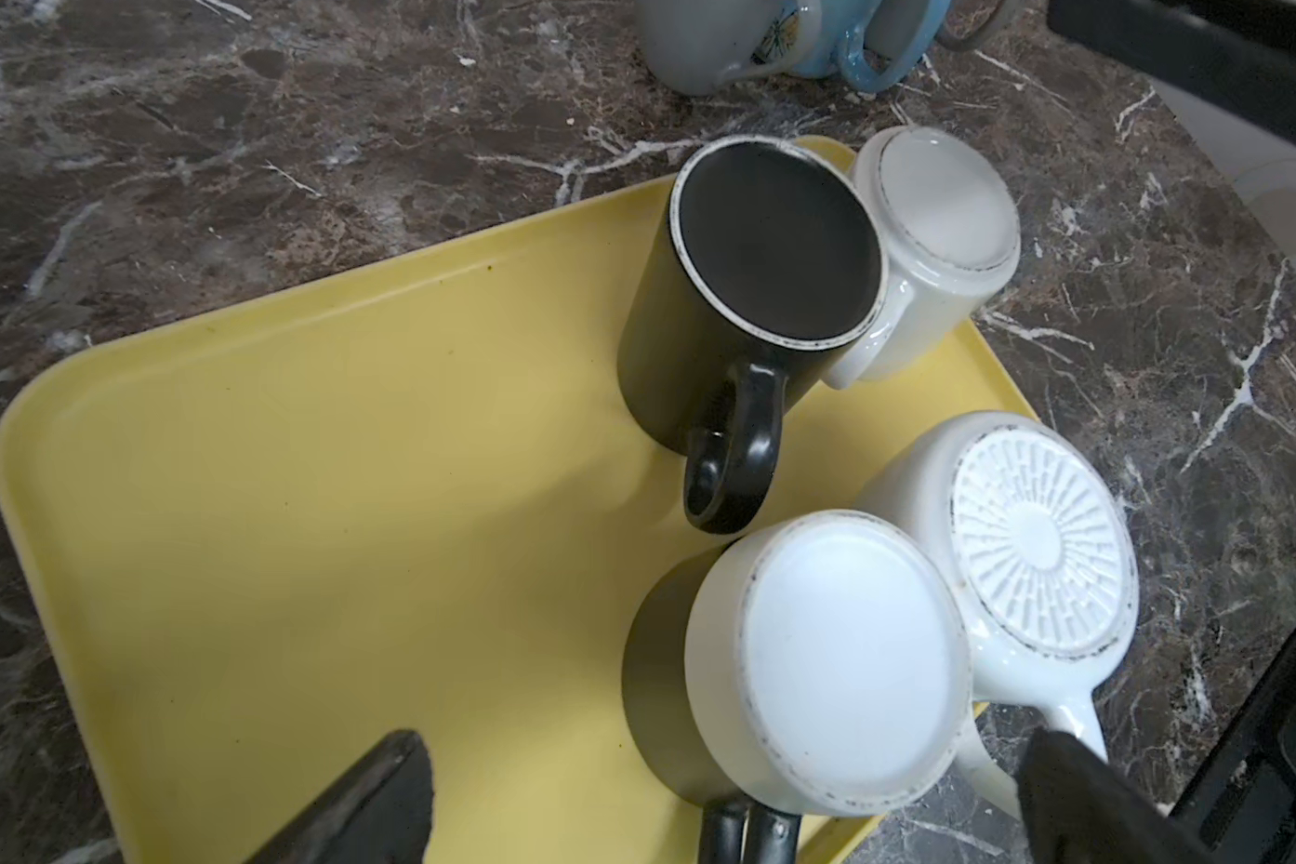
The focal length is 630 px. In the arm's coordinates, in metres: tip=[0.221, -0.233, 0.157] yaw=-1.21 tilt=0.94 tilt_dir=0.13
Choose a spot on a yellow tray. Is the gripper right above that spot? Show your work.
Yellow tray: pixel (307, 485)
Where the gripper would land: (598, 752)
Gap right in the image ≈ -0.110 m
Gap up in the image ≈ 0.081 m
Image right, in the arm's axes = (cos(yaw), sin(yaw)) = (cos(-1.21), sin(-1.21)) = (0.353, -0.936)
Image up, in the arm's axes = (-sin(yaw), cos(yaw)) = (0.936, 0.353)
Move = gap right · image right + gap up · image up = -0.110 · (0.353, -0.936) + 0.081 · (0.936, 0.353) = (0.037, 0.132) m
New position = tip + move = (0.221, -0.233) + (0.037, 0.132) = (0.258, -0.101) m
Length of the move = √(0.037² + 0.132²) = 0.137 m
Lined up (within 0.02 m)? 0.137 ≥ 0.02, so no
